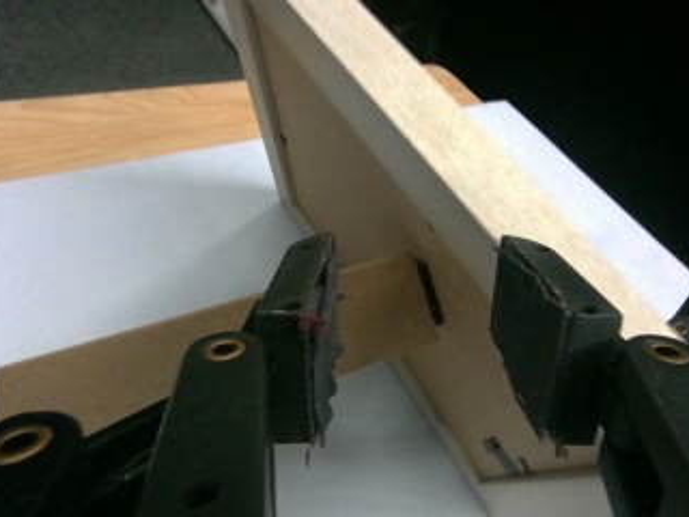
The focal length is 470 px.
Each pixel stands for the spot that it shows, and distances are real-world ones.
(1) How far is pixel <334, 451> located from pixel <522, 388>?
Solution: About 0.186 meters.
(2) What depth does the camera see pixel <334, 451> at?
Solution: It's roughly 0.250 meters from the lens.
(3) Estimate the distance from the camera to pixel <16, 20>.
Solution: It's 1.381 meters away.
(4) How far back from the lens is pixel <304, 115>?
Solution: Looks like 0.230 meters.
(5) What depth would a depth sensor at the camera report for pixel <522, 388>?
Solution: Looks like 0.086 meters.
